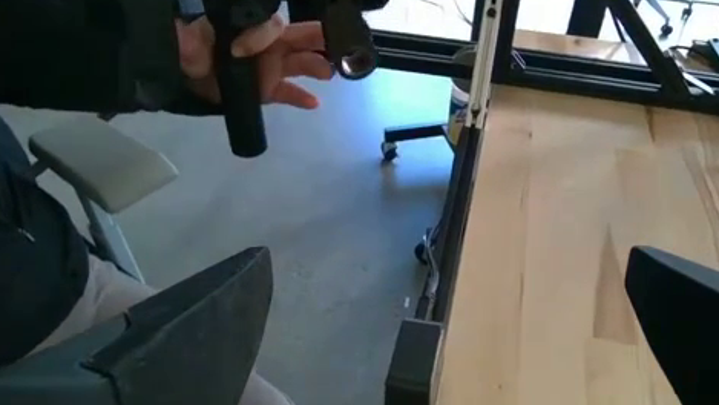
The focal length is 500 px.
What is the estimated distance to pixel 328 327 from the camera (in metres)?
1.342

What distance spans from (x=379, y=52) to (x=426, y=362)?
1.533 feet

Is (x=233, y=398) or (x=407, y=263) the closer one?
(x=233, y=398)

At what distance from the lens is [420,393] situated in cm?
26.2

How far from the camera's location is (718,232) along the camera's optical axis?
40.7 centimetres

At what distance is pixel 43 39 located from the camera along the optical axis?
0.419 m

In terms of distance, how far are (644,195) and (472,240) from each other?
7.19 inches

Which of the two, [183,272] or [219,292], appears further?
[183,272]

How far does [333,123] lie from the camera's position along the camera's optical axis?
6.759ft

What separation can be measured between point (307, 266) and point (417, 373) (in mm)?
1249

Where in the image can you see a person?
[5,180]

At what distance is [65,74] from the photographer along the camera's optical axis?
0.430 meters

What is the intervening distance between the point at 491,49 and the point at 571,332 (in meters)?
0.331

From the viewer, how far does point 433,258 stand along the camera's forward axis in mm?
386

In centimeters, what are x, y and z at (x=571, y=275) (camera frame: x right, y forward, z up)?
(16.8, 37.9, -5.8)

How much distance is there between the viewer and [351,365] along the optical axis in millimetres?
1261

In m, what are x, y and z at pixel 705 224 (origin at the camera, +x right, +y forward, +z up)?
(0.311, 0.413, -0.021)

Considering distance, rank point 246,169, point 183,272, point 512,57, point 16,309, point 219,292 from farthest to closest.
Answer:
point 246,169
point 183,272
point 512,57
point 16,309
point 219,292
